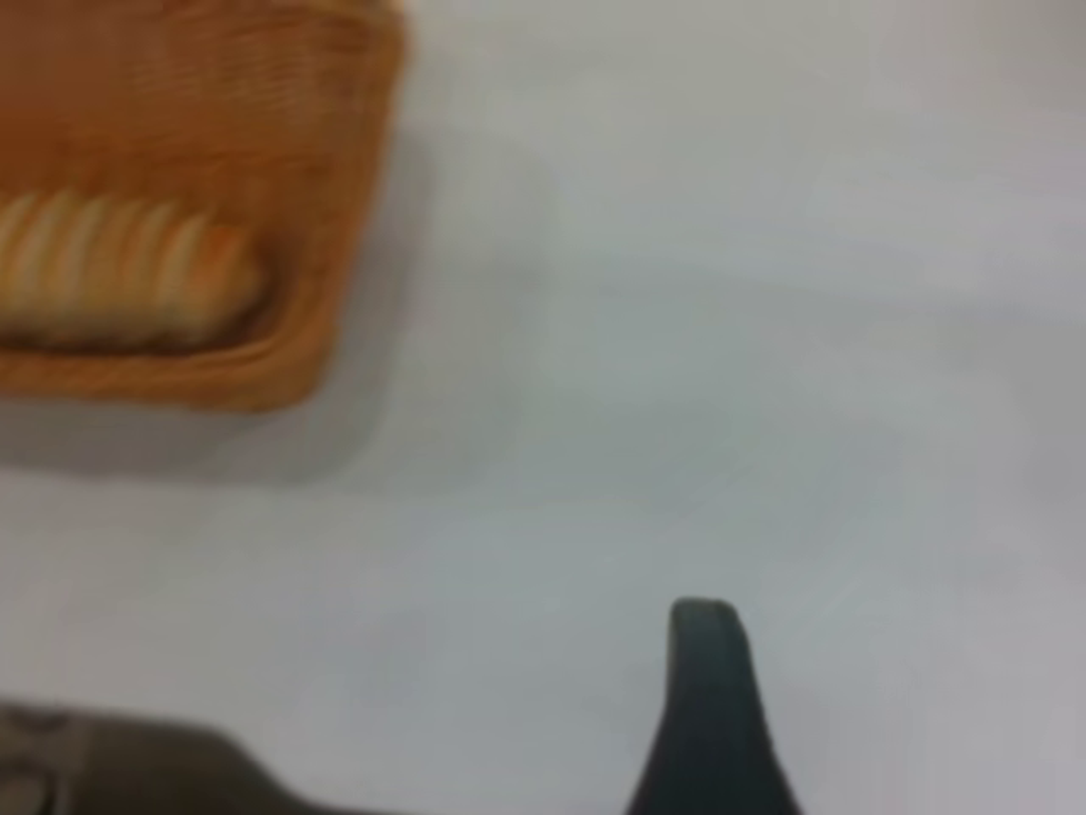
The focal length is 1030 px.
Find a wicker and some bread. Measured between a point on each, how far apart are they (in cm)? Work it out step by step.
Wicker: at (243, 109), depth ≈ 49.4 cm
Bread: at (111, 272), depth ≈ 43.1 cm
Difference across the image ≈ 9.4 cm
Depth difference = 49.4 − 43.1 = 6.3 cm
Straight-line distance = √(difference across the image² + depth difference²) = √(9.4² + 6.3²) = 11.3 cm
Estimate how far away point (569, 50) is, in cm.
55.5
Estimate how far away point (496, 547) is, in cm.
43.4
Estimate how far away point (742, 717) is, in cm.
9.8
